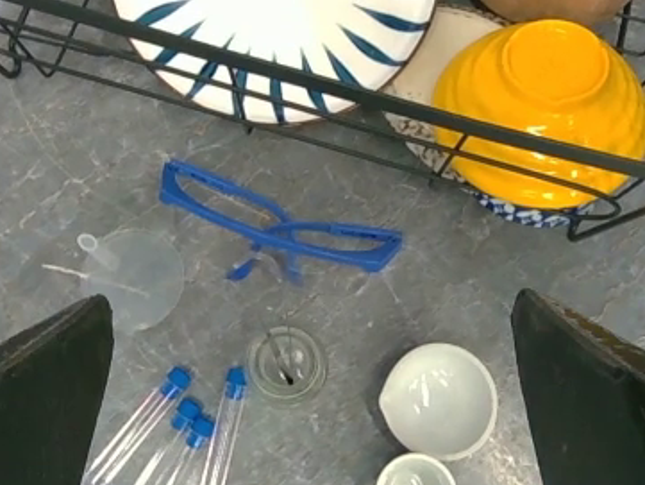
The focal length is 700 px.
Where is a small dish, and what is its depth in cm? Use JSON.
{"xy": [438, 396], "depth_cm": 40.6}
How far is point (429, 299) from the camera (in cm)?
43.7
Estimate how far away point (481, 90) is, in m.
0.383
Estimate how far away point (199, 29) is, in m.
0.424
